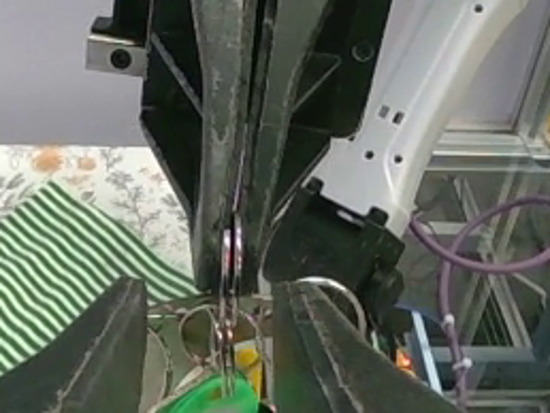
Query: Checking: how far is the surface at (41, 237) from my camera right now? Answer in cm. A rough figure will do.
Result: 70
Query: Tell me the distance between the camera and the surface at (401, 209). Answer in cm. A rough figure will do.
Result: 53
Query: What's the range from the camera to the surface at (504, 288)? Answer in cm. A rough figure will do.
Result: 71
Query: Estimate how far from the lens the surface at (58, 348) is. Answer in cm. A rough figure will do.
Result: 10
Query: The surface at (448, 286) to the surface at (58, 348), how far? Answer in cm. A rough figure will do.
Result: 63
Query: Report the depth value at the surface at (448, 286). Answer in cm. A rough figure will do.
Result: 71
